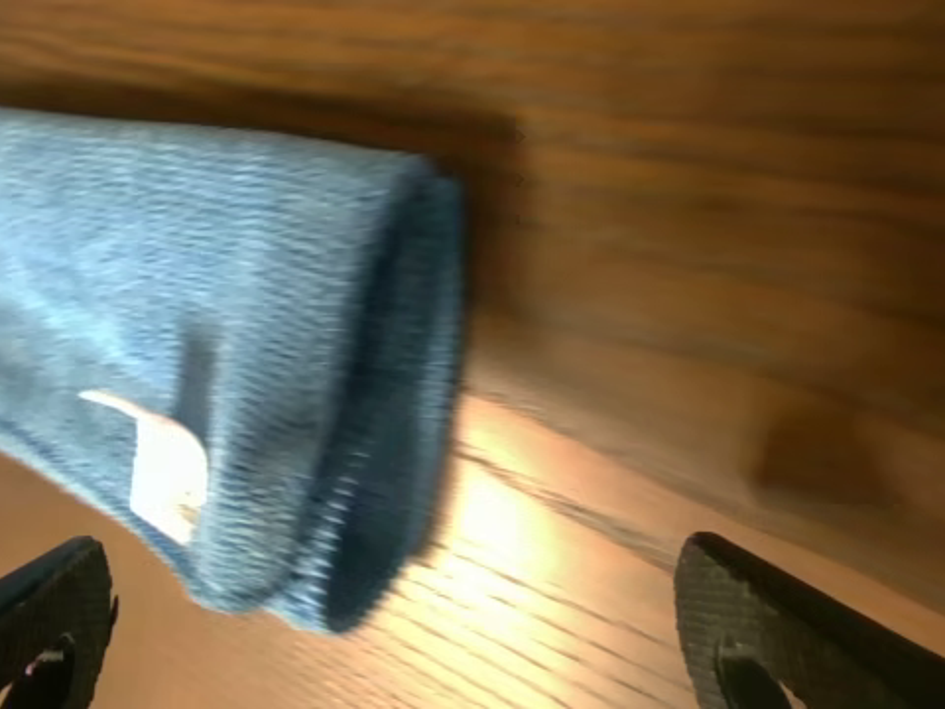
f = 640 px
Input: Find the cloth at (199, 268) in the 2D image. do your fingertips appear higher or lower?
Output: In the 2D image, the fingertips appear lower than the cloth at (199, 268).
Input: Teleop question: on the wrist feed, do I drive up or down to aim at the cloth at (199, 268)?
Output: I'd say up.
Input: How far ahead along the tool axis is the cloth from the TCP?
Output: Roughly 5.0 centimeters.
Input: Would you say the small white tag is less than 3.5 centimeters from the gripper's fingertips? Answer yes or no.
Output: No
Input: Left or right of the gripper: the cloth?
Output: Confirmed: left.
